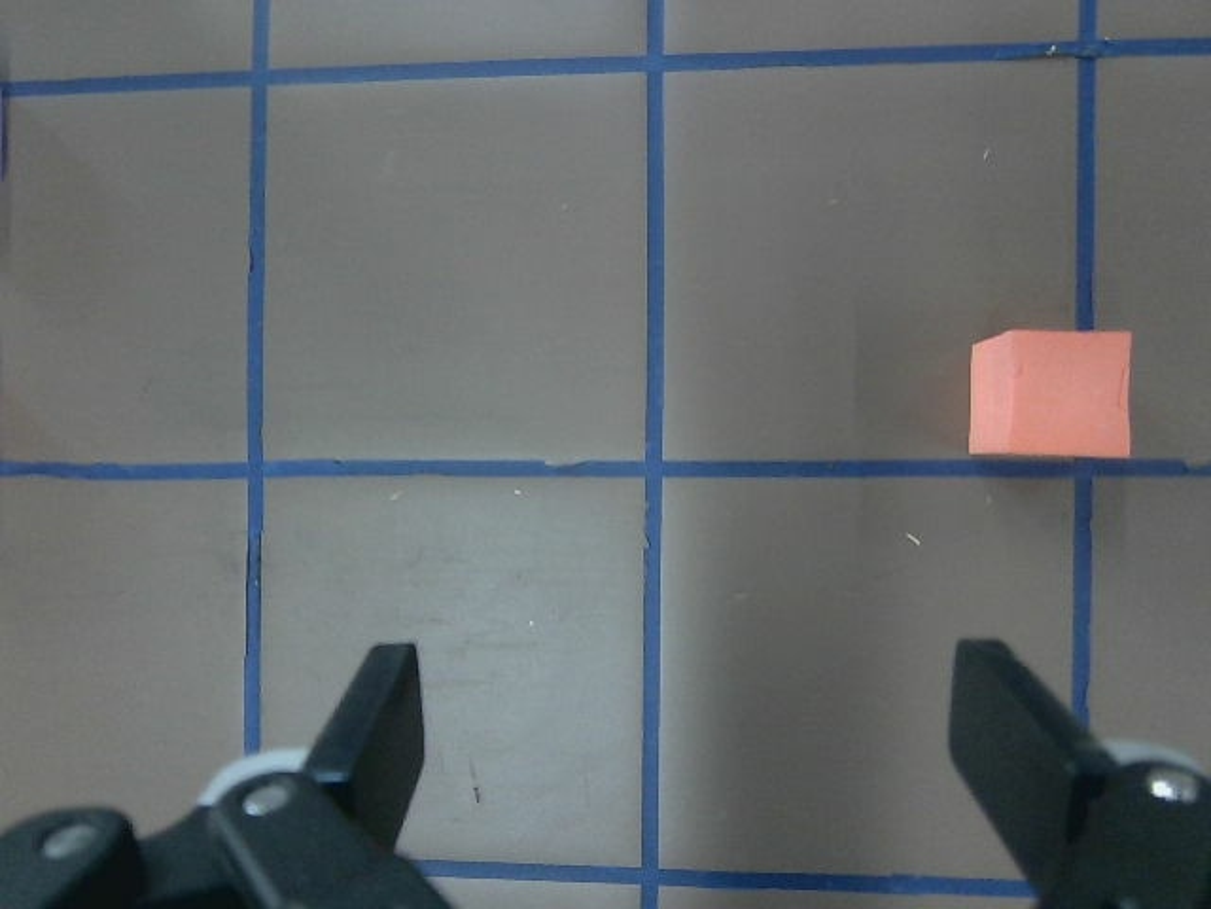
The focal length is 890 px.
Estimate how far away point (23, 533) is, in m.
0.548
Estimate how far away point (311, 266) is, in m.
0.534
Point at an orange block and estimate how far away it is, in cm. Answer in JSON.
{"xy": [1049, 389], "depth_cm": 44.1}
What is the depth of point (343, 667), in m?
0.532
